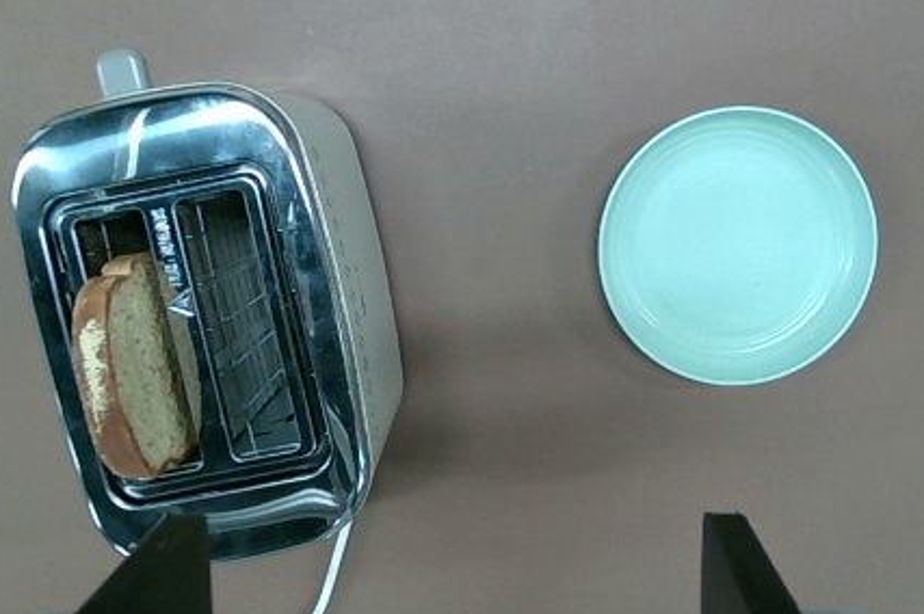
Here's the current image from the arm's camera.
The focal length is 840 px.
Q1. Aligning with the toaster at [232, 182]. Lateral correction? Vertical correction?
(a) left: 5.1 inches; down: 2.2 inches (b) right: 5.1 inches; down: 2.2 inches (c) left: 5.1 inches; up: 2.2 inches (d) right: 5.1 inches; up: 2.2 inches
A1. c

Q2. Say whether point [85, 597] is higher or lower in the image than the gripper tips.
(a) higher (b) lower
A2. b

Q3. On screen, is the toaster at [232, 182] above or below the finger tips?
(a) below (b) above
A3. b

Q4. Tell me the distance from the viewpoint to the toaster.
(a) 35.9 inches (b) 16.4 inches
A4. b

